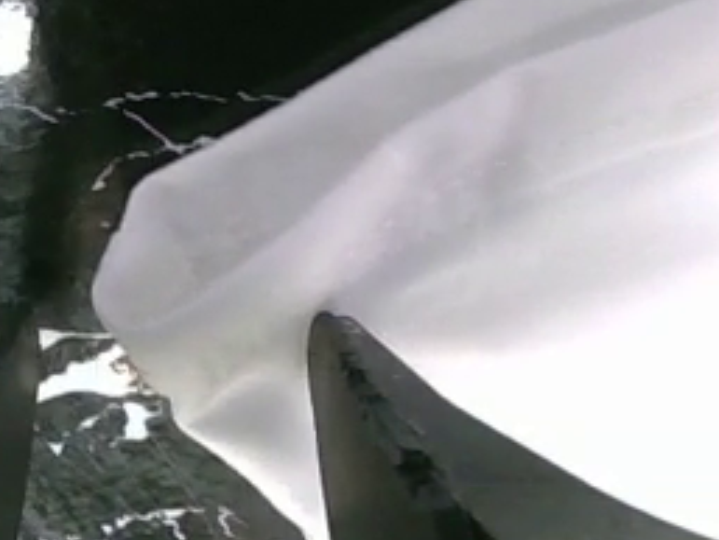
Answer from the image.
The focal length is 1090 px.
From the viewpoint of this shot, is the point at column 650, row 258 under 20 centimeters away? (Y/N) Y
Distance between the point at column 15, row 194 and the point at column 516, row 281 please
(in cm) Just about 6.7 centimeters.
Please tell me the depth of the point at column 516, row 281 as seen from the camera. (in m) Somewhere near 0.145 meters.
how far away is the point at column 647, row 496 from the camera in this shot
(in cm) The point at column 647, row 496 sits about 16.9 centimeters away.
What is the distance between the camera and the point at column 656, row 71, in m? Roughly 0.131 meters from the viewpoint.
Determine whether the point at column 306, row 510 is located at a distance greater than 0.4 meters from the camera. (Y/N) N
